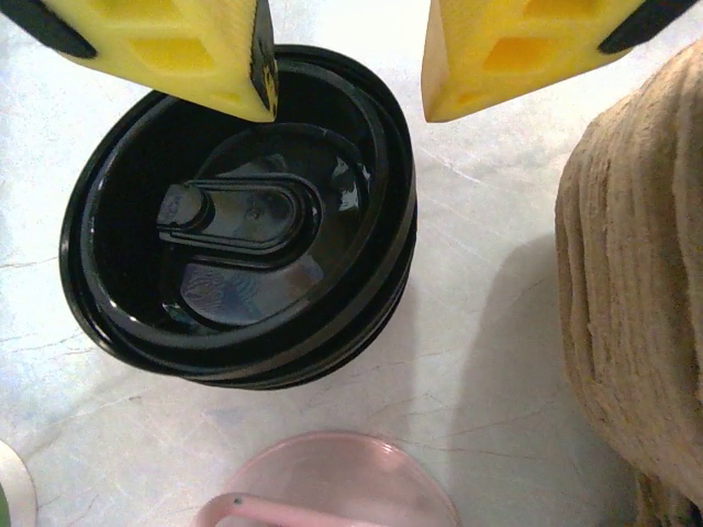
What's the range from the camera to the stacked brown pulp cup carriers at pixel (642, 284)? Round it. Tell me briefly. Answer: It's 3in away.
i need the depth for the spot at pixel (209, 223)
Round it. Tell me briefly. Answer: Maybe 5in.
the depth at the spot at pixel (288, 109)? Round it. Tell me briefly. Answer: It's roughly 5in from the lens.
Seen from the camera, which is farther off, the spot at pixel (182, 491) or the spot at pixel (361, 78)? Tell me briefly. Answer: Looks like the spot at pixel (182, 491).
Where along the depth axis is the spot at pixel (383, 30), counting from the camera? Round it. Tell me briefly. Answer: The spot at pixel (383, 30) sits about 7in away.
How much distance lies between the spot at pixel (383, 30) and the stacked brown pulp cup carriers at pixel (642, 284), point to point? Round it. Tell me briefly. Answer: About 5in, straight-line.
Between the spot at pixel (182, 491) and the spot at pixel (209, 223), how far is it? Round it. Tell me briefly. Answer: About 4in apart.
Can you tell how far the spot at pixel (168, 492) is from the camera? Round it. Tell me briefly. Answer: 6in or so.
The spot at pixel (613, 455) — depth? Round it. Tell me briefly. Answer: Its depth is about 6in.
